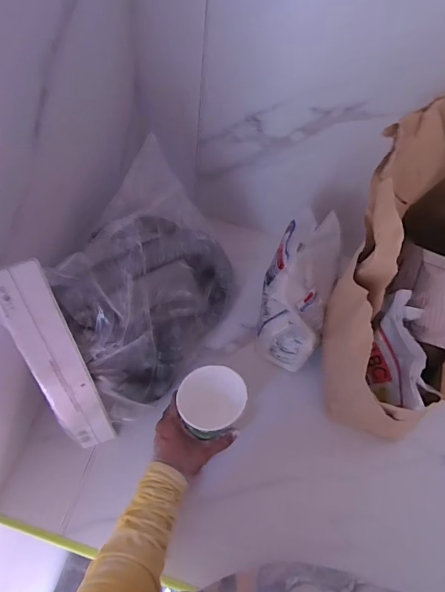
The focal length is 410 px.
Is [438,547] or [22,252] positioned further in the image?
[438,547]

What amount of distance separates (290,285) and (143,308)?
0.20 meters

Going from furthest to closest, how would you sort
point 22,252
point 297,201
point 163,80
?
point 297,201, point 163,80, point 22,252

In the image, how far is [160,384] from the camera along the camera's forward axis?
1.953ft

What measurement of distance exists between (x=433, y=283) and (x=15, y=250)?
0.48 meters

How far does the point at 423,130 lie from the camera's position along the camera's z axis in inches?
17.88

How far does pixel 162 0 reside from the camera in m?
0.54

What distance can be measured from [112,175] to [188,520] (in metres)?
0.52

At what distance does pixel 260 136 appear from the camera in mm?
648

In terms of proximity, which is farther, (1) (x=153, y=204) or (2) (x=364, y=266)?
(1) (x=153, y=204)

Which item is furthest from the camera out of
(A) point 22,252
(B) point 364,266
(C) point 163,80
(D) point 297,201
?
(D) point 297,201

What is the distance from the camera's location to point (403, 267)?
1.857ft

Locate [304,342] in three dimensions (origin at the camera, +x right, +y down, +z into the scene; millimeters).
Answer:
(120, 70, 611)

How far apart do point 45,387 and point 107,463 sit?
0.21m

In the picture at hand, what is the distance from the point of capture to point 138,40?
0.58m

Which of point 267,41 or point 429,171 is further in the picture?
point 267,41

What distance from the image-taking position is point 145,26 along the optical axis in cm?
56.4

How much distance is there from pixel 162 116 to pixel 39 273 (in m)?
0.38

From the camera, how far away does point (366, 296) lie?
49.4 cm

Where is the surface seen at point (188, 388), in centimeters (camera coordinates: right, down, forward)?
(-4.4, 12.2, 52.4)

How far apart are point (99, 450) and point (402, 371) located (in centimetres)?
44.2

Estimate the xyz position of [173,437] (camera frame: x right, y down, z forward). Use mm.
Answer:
(-68, 197, 551)

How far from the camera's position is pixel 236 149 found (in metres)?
0.68
